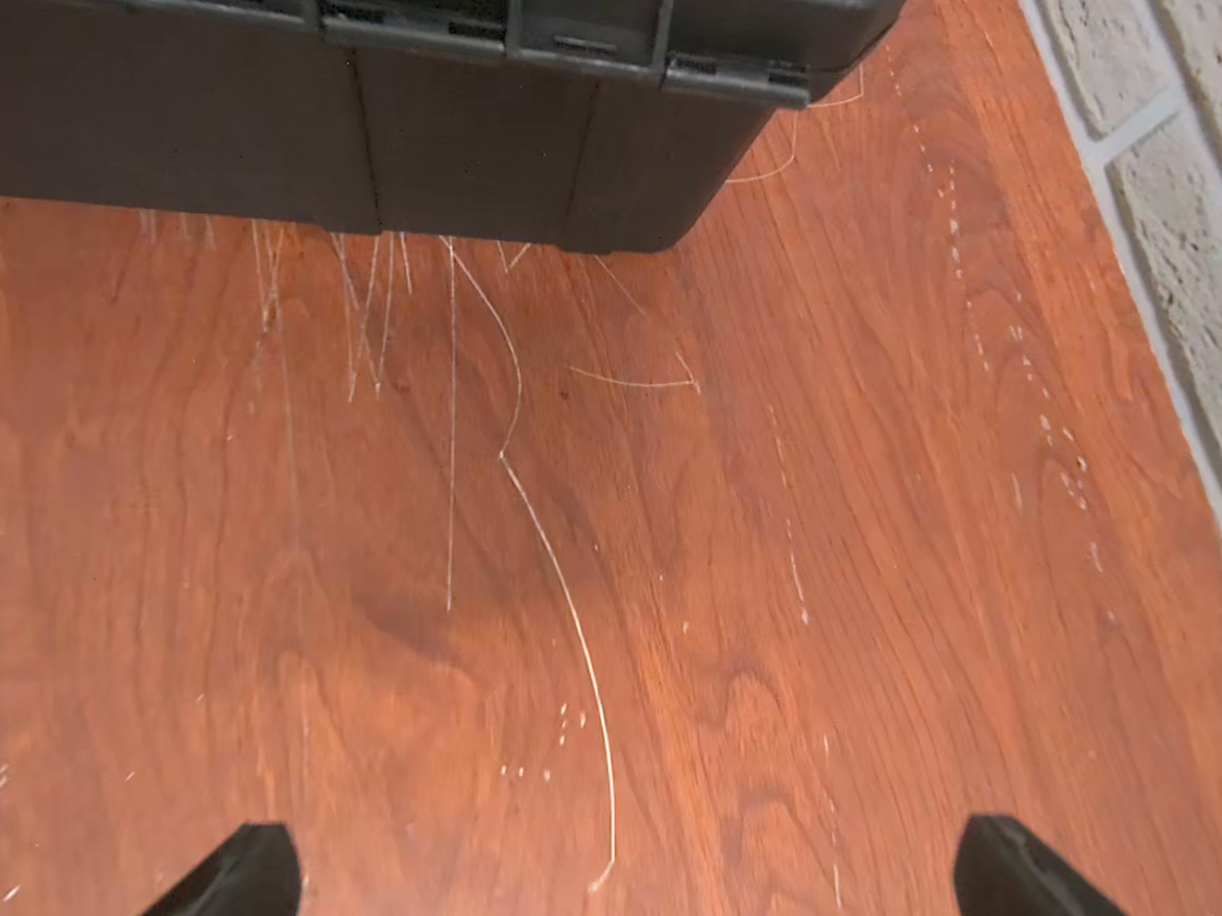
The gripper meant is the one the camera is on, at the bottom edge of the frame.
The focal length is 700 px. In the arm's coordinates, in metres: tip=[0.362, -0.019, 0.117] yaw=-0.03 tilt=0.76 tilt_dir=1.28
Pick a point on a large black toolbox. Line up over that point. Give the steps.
Large black toolbox: at (473, 43)
Going straight down, the gripper lands at: (554, 768)
Gap right in the image ≈ -0.032 m
Gap up in the image ≈ 0.126 m
Image right, in the arm's axes = (cos(yaw), sin(yaw)) = (cos(-0.03), sin(-0.03)) = (1.000, -0.030)
Image up, in the arm's axes = (-sin(yaw), cos(yaw)) = (0.030, 1.000)
Move = gap right × image right + gap up × image up = -0.032 × (1.000, -0.030) + 0.126 × (0.030, 1.000) = (-0.028, 0.127) m
Target = tip + move = (0.362, -0.019) + (-0.028, 0.127) = (0.334, 0.108) m
Distance to move = √((-0.028)² + 0.127²) = 0.130 m
Lined up to begin with (within 0.02 m)? 0.130 ≥ 0.02, so no
